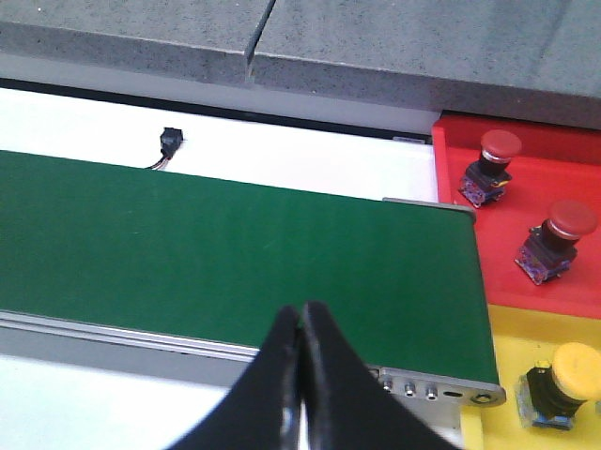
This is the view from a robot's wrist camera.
sideways offset the red button at pixel (500, 142) vs gripper
Tell me briefly.
Estimate: 7.3 inches right.
How should I move, left or right, to get my gripper in line with the yellow tray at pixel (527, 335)? Answer in a sentence.
For the yellow tray, it's right.
how far do I still have to push forward to be even with the red button at pixel (500, 142)
Tell me briefly.
13.4 inches from the fingertips.
Work out how the tool tip must move in its own frame to touch the yellow button at pixel (577, 361). Tell me briefly.
Estimate: 6.9 inches right, 4.8 inches down and 5.9 inches forward.
Looking down the gripper's axis, how far ahead of the tips is the yellow tray? Tell me briefly.
Approximately 9.1 inches.
